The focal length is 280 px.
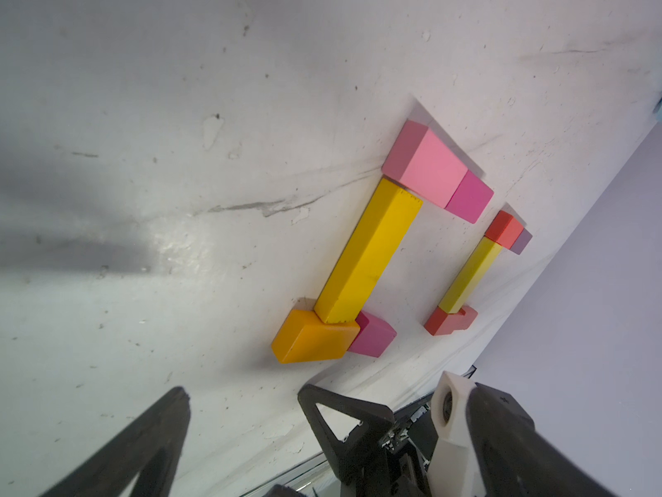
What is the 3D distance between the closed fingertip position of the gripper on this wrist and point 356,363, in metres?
0.189

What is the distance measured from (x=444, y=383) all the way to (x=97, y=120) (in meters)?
0.213

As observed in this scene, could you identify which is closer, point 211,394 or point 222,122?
point 222,122

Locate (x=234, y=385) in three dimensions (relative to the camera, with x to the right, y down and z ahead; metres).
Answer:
(-0.062, 0.082, 0.180)

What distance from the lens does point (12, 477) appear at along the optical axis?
12.2cm

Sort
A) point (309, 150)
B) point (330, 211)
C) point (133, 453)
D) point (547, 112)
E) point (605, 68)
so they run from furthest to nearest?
point (605, 68), point (547, 112), point (330, 211), point (309, 150), point (133, 453)

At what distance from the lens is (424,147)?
0.474ft

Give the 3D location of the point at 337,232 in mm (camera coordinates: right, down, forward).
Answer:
(4, -9, 163)

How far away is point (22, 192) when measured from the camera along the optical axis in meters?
0.078

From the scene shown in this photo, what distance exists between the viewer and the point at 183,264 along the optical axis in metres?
0.117

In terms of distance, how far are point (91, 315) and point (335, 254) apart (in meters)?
0.116

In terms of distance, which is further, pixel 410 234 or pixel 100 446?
pixel 410 234

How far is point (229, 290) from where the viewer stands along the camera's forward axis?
0.455 feet

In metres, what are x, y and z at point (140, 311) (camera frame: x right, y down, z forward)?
(-0.080, 0.024, 0.117)

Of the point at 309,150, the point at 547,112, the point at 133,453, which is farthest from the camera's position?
the point at 547,112

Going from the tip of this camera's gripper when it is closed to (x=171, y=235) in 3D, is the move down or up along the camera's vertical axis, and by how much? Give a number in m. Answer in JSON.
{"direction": "up", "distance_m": 0.054}

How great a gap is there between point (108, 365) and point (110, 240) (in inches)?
2.31

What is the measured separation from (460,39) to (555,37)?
4.19 inches

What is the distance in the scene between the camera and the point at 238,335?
0.520 feet

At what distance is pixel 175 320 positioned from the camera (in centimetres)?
12.9

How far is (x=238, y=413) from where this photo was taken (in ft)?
0.653

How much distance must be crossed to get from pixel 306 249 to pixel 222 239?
0.047 m

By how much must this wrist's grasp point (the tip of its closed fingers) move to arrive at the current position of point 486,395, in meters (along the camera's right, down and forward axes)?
(0.049, -0.006, -0.008)

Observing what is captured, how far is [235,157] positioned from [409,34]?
93 millimetres

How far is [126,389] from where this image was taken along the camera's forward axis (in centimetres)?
13.3

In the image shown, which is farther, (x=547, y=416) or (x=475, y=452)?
(x=547, y=416)

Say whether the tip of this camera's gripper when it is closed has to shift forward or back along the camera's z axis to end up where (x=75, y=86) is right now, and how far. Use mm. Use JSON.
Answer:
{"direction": "back", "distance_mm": 23}
